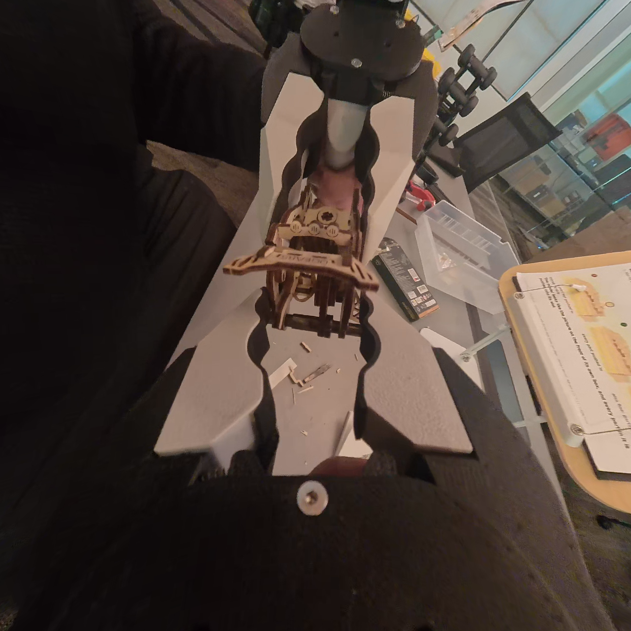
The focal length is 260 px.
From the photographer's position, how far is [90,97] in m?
0.159

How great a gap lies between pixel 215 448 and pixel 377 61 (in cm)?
20.5

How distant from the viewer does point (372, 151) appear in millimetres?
151

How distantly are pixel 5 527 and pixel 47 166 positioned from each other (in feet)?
0.908

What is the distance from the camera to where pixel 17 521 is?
0.213m

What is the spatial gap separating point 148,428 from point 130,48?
0.290 m

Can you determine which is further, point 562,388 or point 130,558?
point 562,388

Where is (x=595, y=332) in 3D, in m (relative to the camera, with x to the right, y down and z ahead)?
(0.385, 0.023, 0.364)

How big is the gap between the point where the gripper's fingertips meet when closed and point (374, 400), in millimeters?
89

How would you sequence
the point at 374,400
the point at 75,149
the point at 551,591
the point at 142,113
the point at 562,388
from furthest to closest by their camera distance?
the point at 562,388
the point at 142,113
the point at 75,149
the point at 374,400
the point at 551,591

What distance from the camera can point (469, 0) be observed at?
3.424 m

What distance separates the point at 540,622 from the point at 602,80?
604.3 centimetres

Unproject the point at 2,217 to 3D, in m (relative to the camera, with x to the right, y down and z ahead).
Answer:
(-0.180, -0.056, 0.152)

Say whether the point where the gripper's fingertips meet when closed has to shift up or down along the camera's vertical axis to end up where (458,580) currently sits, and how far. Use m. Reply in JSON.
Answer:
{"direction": "down", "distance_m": 0.055}

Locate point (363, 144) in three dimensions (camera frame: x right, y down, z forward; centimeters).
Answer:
(2.9, -10.2, 15.9)

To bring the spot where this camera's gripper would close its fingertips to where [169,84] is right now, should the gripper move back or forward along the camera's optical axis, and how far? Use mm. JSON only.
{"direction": "forward", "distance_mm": 107}

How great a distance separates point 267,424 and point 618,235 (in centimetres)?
386.8

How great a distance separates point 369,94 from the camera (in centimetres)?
15.9

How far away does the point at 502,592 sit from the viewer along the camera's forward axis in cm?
3.9

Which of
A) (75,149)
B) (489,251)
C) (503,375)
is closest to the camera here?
(75,149)

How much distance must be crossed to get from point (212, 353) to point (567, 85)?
229.71 inches

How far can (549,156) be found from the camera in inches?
162.44

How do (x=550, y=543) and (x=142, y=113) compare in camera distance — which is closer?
(x=550, y=543)

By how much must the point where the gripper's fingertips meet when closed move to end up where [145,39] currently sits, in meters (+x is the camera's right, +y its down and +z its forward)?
(-0.158, -0.240, 0.091)

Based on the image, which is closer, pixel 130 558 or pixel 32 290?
pixel 130 558

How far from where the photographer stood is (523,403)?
0.609 m

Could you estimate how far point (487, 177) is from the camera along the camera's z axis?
4.431 ft
